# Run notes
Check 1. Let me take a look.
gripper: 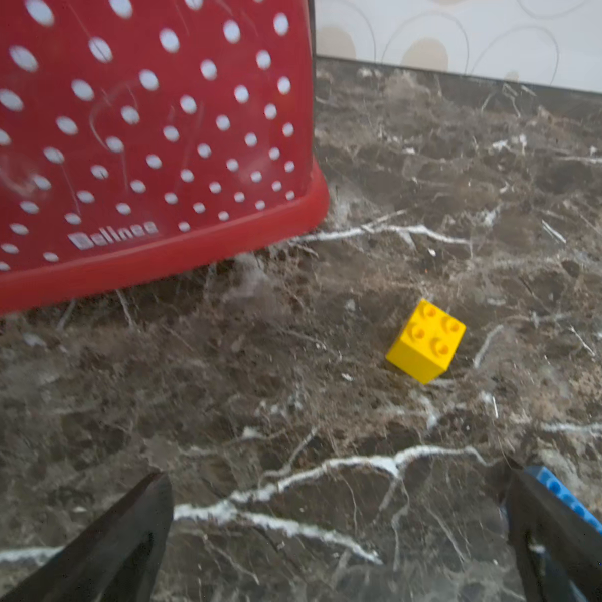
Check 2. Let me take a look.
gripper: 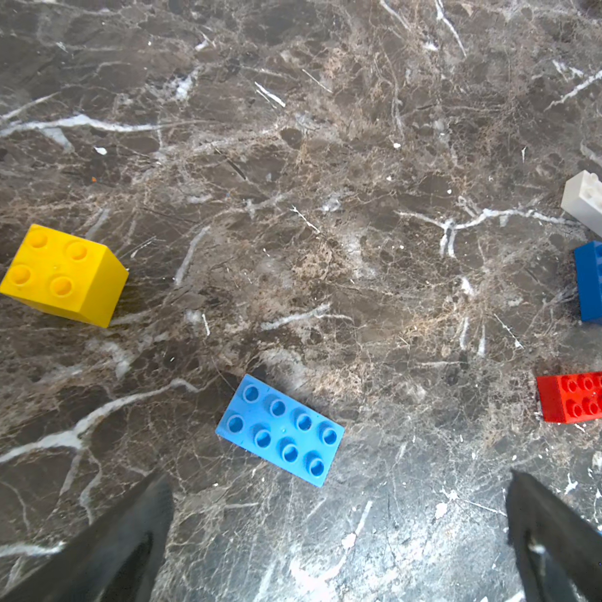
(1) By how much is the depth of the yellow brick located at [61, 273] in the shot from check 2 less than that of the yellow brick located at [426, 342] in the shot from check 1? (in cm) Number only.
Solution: 5.0
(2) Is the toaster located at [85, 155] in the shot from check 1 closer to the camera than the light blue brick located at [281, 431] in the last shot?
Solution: yep
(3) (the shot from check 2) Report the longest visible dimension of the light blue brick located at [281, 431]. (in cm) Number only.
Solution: 6.3
